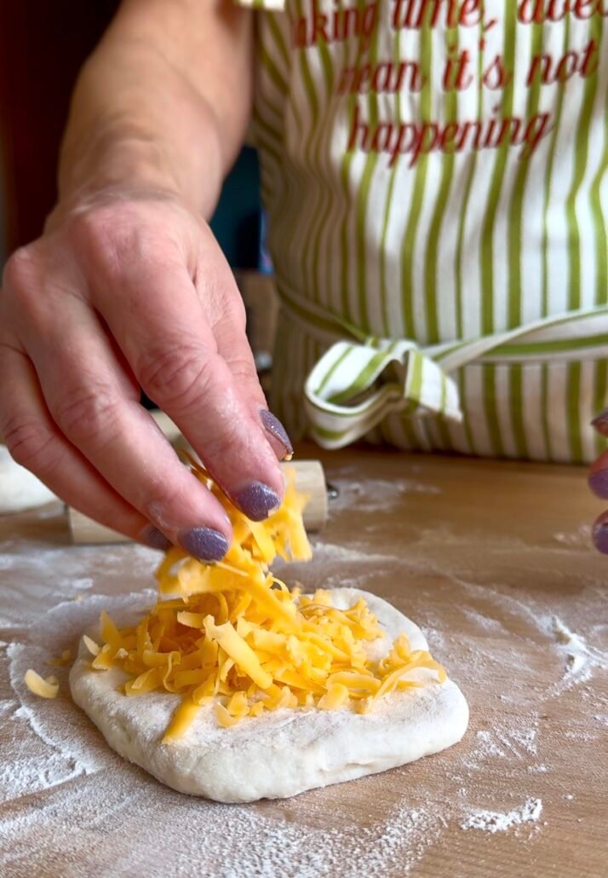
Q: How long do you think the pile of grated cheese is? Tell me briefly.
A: Maybe 11.8 centimeters.
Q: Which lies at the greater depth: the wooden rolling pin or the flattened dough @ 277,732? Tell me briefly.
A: The wooden rolling pin is the farther one.
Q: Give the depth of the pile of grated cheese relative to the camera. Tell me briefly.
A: The depth is 46.1 centimeters.
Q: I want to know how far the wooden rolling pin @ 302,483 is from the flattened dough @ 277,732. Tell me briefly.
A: Best guess: 18.1 centimeters.
